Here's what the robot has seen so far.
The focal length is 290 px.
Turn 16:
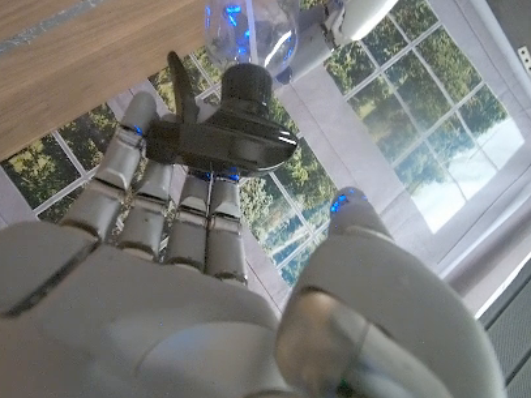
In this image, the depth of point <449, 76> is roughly 33.7 inches.
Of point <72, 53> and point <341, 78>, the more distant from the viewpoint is point <341, 78>.
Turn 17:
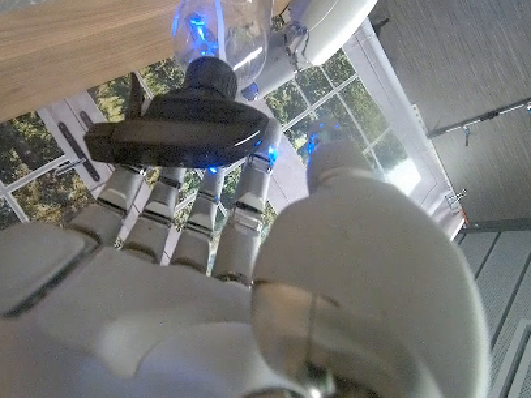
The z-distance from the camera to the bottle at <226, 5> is 6.8 inches.
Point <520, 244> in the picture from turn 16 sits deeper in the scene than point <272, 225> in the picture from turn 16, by 8.0 inches.
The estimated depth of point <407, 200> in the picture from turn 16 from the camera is 30.9 inches.
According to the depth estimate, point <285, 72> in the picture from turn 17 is 8.9 inches from the camera.
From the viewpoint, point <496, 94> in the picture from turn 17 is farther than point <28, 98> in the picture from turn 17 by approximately 50.9 inches.
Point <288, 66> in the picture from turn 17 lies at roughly 8.8 inches from the camera.
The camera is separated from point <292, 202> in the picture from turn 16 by 27.2 inches.
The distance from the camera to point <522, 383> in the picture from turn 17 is 50.0 inches.
